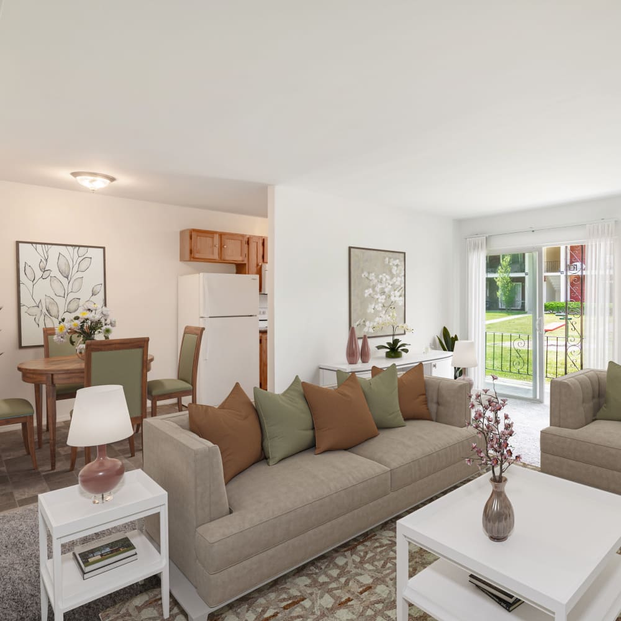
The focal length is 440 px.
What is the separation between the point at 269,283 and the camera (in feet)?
15.5

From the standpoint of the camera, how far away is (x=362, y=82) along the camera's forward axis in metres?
2.44

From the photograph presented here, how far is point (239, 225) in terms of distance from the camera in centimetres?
643

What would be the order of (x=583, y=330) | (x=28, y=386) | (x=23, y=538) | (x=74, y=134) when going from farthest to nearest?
(x=583, y=330), (x=28, y=386), (x=74, y=134), (x=23, y=538)

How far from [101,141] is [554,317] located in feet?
18.3

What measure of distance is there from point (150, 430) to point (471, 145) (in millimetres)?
3021

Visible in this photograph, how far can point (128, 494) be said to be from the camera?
1.97 meters

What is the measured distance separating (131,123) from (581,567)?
3.38m

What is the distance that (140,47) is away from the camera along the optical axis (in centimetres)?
208

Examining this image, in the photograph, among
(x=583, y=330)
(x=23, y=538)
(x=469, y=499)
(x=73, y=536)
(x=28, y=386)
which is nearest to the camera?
(x=73, y=536)

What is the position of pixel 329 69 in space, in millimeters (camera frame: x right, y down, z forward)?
(98, -1242, 2293)

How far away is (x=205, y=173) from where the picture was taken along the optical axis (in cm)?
420

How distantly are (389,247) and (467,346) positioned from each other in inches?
69.6

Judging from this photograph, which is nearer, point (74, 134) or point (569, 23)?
point (569, 23)

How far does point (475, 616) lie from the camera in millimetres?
1646

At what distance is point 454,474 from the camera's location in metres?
2.92

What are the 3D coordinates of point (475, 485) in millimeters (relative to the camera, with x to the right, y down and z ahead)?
(849, 900, 2287)

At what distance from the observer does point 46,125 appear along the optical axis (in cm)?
302

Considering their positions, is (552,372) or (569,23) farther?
(552,372)

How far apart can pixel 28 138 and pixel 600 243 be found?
587 centimetres

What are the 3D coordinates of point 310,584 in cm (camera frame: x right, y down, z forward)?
(0, 129, 209)

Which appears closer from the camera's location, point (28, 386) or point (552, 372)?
point (28, 386)

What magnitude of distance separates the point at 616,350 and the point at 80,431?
18.3ft
